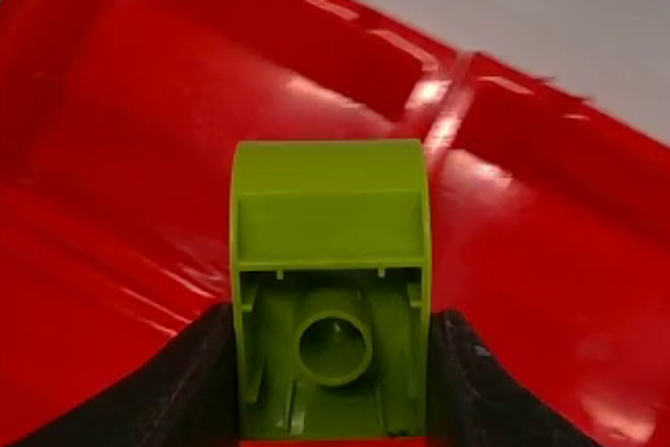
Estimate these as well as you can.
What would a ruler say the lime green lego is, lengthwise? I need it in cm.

Roughly 4.9 centimetres at its longest.

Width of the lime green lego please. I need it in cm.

Probably around 3.2 centimetres.

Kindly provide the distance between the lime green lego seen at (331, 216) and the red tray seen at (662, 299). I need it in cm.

Close to 25.8 centimetres.

